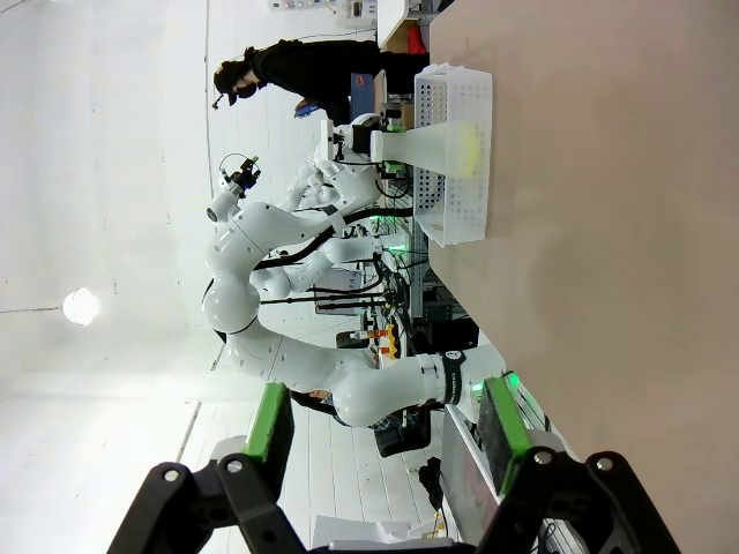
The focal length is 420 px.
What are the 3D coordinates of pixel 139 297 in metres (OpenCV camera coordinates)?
(-2.620, 0.152, 4.178)

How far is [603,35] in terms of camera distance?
30.1cm

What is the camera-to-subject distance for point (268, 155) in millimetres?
4045

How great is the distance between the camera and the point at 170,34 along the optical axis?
3.405 m

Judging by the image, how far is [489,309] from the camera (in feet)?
2.192

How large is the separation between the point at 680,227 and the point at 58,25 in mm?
5373

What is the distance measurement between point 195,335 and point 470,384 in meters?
4.264

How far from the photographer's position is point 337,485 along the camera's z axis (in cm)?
283.8

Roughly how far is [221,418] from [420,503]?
6.192 feet

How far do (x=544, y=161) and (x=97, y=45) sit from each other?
4811mm

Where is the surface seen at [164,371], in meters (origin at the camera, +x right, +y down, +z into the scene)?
(-2.183, 0.918, 3.940)

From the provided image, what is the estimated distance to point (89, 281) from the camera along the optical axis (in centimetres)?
396.2

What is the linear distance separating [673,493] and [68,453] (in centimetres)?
404.9

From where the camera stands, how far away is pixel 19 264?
3578 millimetres

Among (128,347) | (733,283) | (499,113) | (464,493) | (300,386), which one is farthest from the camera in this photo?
(128,347)

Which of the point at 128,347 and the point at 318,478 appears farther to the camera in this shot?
the point at 128,347

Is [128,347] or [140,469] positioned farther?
[128,347]

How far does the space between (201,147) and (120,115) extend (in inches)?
39.27

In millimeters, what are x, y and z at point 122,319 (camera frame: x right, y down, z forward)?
(-2868, 408, 4190)

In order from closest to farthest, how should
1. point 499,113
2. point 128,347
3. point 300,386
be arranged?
point 499,113, point 300,386, point 128,347

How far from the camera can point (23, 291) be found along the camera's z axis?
3.672m

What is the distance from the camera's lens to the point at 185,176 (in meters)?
3.930
